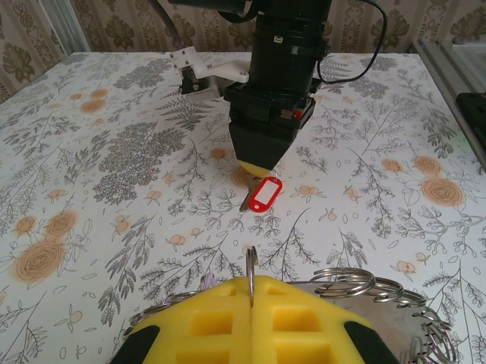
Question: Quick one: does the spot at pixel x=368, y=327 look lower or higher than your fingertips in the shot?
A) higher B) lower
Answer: B

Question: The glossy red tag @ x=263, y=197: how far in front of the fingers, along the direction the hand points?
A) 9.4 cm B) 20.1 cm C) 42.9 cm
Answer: B

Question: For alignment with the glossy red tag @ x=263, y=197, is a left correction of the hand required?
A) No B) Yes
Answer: A

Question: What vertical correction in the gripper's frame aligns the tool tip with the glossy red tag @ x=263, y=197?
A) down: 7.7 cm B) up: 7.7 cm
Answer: A

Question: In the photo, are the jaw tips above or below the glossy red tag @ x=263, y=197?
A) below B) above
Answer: A

